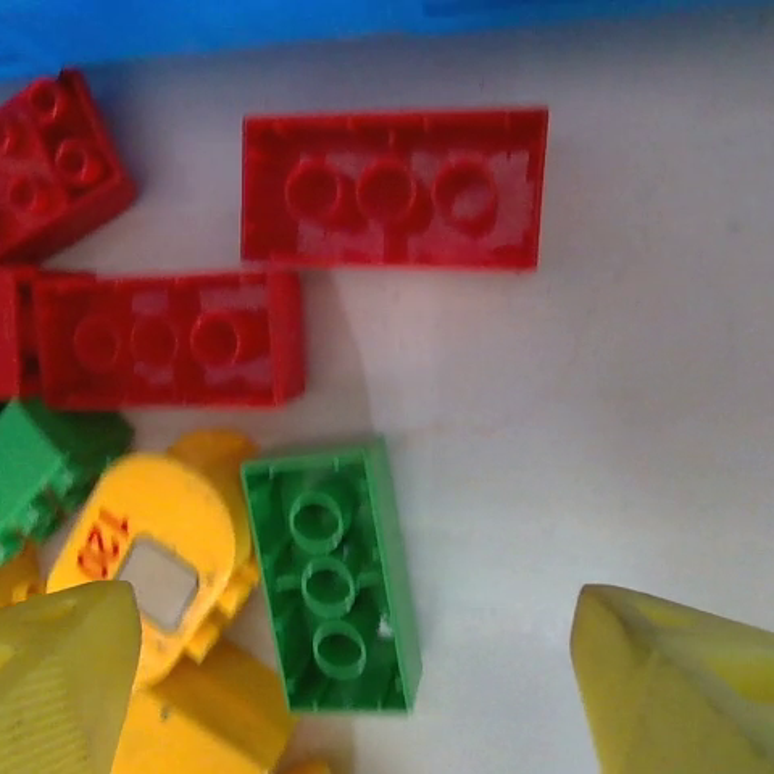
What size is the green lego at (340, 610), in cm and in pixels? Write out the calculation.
Physical size ~ 6.3 cm
Edges: (313, 454), (358, 709)
Apparent size = sqrt((358 - 313)**2 + (709 - 454)**2) = 259 px
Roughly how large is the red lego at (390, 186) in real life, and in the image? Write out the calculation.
Physical size ~ 6.2 cm
Edges: (244, 185), (541, 189)
Apparent size = sqrt((541 - 244)**2 + (189 - 185)**2) = 297 px
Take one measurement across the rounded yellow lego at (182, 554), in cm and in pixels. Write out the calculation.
Physical size ~ 4.4 cm
Edges: (93, 491), (244, 599)
Apparent size = sqrt((244 - 93)**2 + (599 - 491)**2) = 186 px
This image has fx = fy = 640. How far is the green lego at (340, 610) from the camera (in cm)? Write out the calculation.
Distance = focal length * physical size / apparent size = 640 * 6.3 / 259 = 15.6 cm
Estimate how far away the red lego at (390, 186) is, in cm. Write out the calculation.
Distance = focal length * physical size / apparent size = 640 * 6.2 / 297 = 13.4 cm
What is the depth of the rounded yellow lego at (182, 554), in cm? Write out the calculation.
Distance = focal length * physical size / apparent size = 640 * 4.4 / 186 = 15.1 cm
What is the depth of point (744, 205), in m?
0.13
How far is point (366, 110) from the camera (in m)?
0.15
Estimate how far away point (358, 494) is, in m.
0.15
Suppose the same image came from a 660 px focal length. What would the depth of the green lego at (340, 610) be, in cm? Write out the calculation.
Distance = focal length * physical size / apparent size = 660 * 6.3 / 259 = 16.1 cm
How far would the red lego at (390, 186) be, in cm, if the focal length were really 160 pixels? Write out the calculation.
Distance = focal length * physical size / apparent size = 160 * 6.2 / 297 = 3.3 cm
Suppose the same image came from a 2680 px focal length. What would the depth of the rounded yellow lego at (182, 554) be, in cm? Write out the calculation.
Distance = focal length * physical size / apparent size = 2680 * 4.4 / 186 = 63.4 cm
